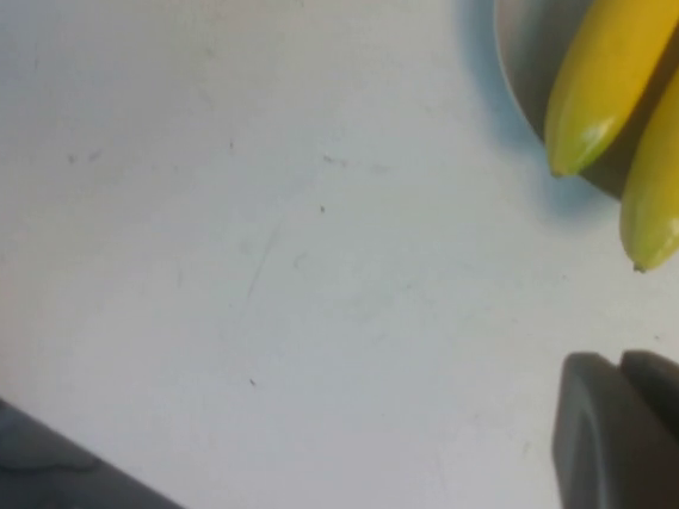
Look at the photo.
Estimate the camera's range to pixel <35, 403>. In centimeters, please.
35.4 cm.
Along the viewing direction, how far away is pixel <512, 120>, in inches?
13.2 in.
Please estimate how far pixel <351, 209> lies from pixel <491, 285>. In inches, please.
3.0 in.
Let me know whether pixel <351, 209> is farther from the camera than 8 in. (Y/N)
Y.
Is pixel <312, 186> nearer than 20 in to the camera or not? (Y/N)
Y.
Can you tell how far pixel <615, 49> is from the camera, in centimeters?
27.8 cm.
